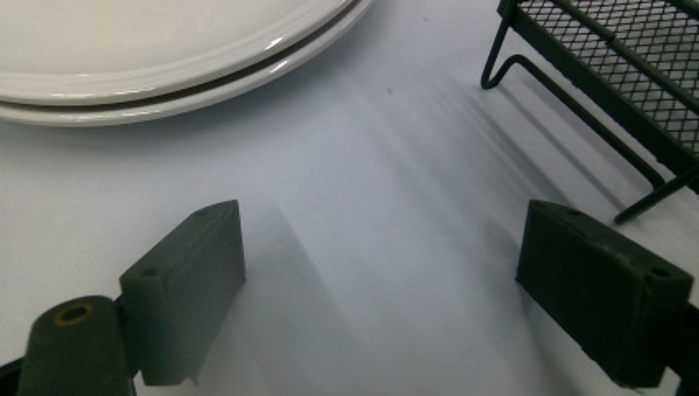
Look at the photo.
Prompt: Estimate the camera's range to the spot at pixel (75, 251). Use centimeters. Just the number.
Response: 10.8

Prompt: How much distance separates the camera from the spot at pixel (45, 167) in centimeters? Just the number.
Response: 12.3

Prompt: Tell me: the spot at pixel (525, 266) or the spot at pixel (609, 75), which is nearer the camera?
Response: spot at pixel (525, 266)

Prompt: The spot at pixel (635, 172) — depth in centimeters? Just the number.
Response: 11.5

Prompt: Is the spot at pixel (84, 71) less than 8 cm away from where the picture was taken? Reply YES or NO.
Response: NO

Prompt: distance camera the spot at pixel (365, 108)
Use centimeters. Just the number.
Response: 13.1

